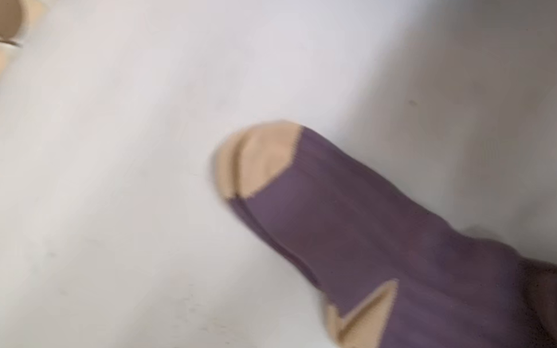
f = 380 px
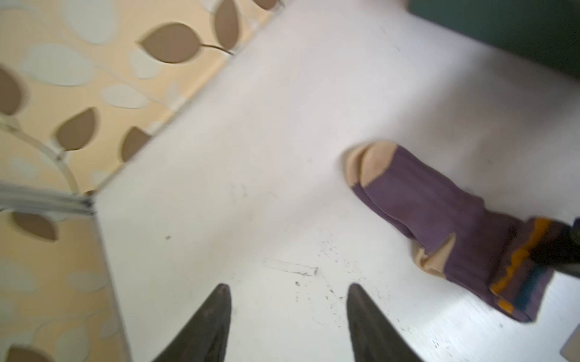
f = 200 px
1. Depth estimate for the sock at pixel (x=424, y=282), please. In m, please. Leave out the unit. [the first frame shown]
0.287
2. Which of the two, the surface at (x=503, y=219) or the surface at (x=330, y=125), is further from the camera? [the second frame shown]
surface at (x=330, y=125)
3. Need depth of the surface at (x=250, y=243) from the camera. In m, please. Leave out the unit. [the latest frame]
0.332
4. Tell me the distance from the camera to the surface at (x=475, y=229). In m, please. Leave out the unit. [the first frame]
0.305
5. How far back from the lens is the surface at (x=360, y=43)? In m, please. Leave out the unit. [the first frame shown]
0.368
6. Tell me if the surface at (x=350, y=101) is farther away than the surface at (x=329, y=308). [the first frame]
Yep
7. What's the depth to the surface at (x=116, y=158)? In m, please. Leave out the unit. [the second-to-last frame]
0.375
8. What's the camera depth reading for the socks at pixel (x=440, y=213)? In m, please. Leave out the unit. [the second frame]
0.256
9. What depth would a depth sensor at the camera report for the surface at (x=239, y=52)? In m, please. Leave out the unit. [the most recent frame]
0.464
